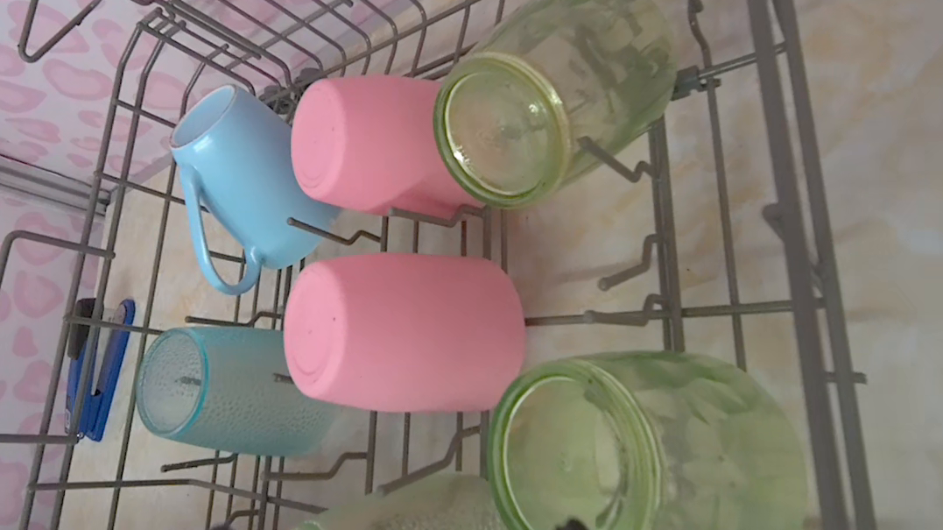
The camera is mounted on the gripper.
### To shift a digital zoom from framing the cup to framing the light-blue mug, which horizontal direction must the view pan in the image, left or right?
left

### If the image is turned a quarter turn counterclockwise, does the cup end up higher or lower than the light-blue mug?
higher

